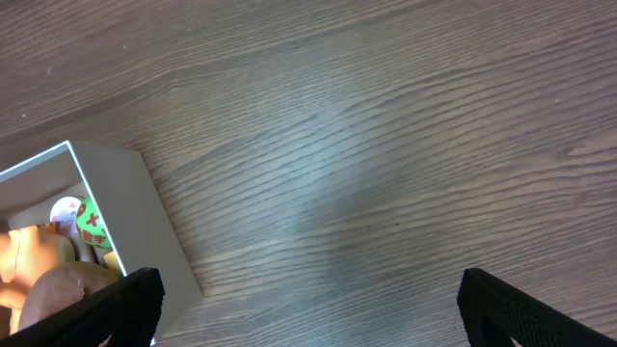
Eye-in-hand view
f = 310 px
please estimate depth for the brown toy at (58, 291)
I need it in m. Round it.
0.25 m
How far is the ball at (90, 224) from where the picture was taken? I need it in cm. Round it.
30 cm
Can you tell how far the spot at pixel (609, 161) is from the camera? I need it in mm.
329 mm
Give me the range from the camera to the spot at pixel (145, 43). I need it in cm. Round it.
37 cm
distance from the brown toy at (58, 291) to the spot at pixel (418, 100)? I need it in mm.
380 mm
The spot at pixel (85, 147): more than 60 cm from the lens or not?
nope
